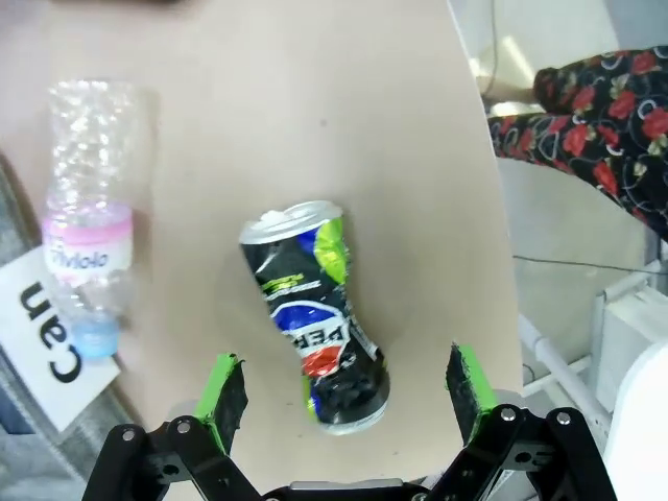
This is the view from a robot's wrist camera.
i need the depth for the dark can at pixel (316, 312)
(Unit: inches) 7.6
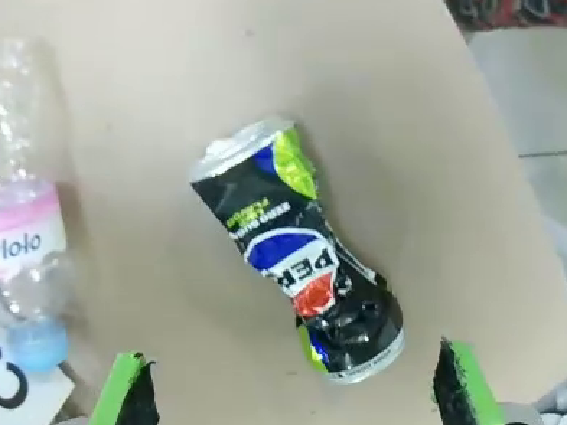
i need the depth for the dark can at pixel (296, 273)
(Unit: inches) 9.4
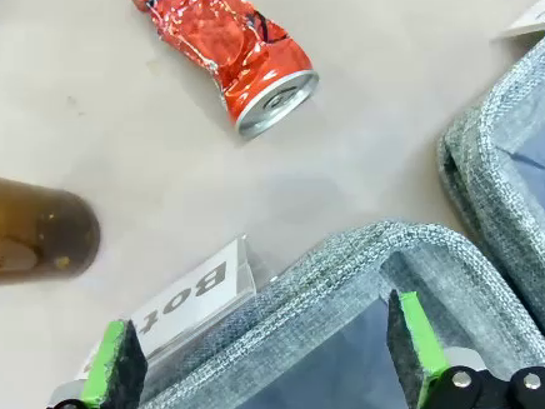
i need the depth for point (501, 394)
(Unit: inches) 3.6
